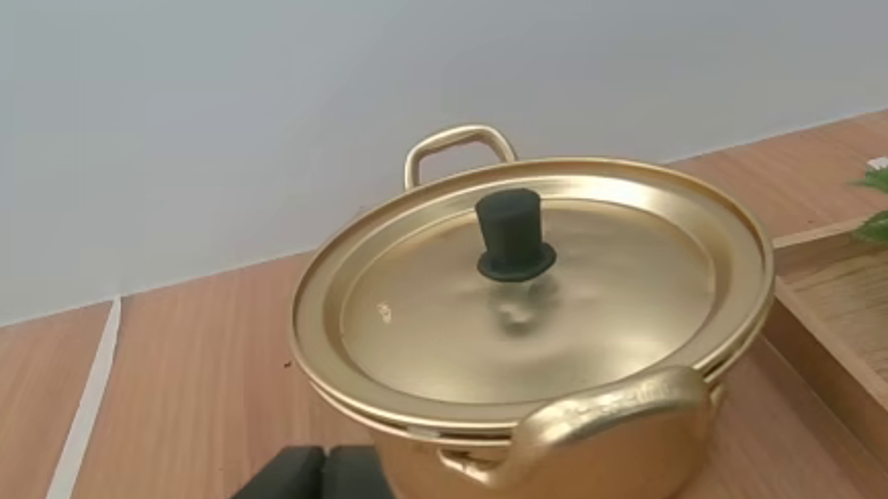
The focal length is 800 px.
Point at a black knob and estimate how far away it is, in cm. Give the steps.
Position in the image: (518, 256)
Edges: (512, 188), (518, 280)
Span in the image = √((518 − 512)² + (280 − 188)²) = 92 px
Real span ≈ 3.2 cm
Depth = focal length × real span ÷ span in the image = 800 × 3.2 ÷ 92 = 27.8 cm
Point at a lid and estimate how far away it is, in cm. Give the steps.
Position in the image: (445, 318)
Edges: (295, 355), (756, 224)
Span in the image = √((756 − 295)² + (355 − 224)²) = 479 px
Real span ≈ 17.0 cm
Depth = focal length × real span ÷ span in the image = 800 × 17.0 ÷ 479 = 28.4 cm
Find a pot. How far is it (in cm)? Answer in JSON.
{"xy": [533, 328], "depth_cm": 25.8}
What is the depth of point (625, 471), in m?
0.247
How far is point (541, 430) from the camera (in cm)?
20.1
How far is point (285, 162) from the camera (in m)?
0.473
